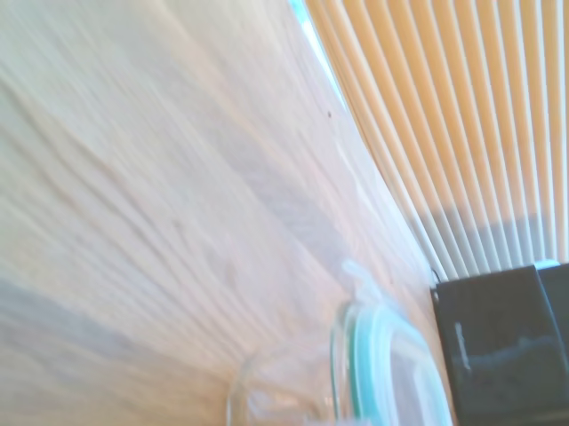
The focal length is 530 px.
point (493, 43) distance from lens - 61.6 cm
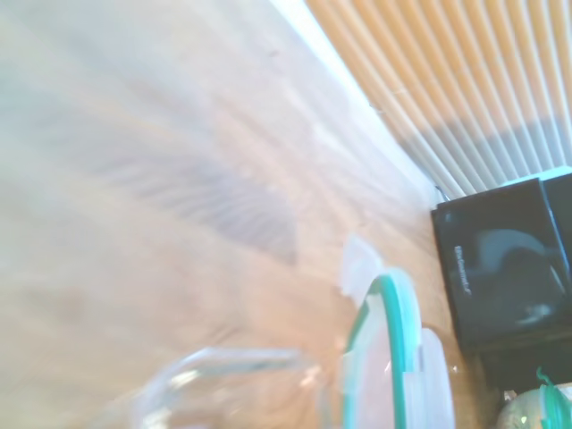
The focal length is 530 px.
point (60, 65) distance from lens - 24.4 cm
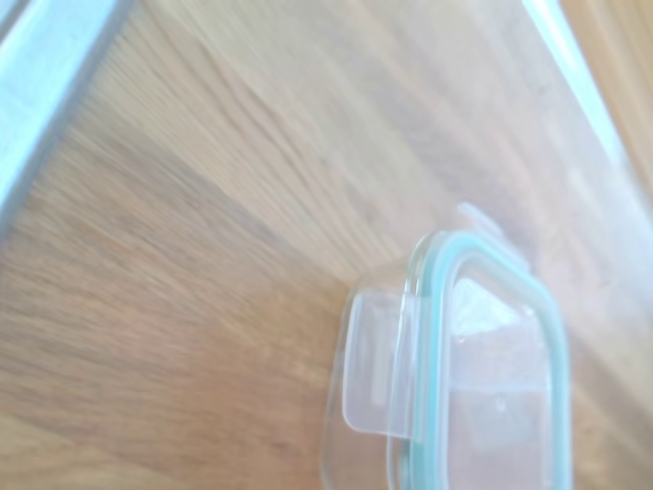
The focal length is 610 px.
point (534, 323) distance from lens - 29.9 cm
